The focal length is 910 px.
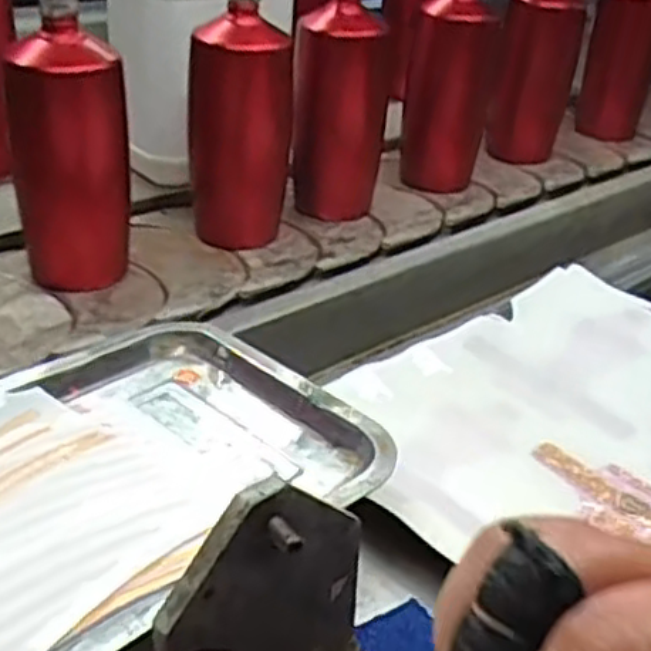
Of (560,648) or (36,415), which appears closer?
(560,648)

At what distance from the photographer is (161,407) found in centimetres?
52.9

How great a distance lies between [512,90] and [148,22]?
0.53m

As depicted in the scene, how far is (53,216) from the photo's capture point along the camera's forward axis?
2.273ft

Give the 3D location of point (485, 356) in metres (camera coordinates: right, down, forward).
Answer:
(0.118, 0.023, 0.669)

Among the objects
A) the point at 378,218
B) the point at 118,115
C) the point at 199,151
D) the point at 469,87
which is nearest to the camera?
the point at 118,115

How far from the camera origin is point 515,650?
0.17 metres

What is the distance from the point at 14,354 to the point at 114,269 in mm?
138

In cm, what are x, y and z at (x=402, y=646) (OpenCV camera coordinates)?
(3.7, 15.5, 43.5)

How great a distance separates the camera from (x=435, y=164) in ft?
3.83

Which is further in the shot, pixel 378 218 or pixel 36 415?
pixel 378 218

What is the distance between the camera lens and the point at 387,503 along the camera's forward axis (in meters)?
0.50

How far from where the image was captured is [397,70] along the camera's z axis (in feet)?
3.38

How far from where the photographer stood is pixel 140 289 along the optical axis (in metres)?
0.71

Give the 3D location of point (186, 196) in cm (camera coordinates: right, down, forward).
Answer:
(-12.2, -11.3, 80.8)

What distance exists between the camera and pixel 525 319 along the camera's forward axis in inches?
27.76

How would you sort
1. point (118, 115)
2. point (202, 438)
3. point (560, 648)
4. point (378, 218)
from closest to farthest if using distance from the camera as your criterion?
point (560, 648)
point (202, 438)
point (118, 115)
point (378, 218)

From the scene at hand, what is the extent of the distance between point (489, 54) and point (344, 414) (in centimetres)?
66.9

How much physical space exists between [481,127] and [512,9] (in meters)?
0.20

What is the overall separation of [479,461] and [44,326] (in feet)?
1.04

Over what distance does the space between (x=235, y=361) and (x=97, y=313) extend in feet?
0.55

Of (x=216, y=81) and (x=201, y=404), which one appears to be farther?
(x=216, y=81)

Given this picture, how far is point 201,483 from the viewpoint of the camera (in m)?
0.47
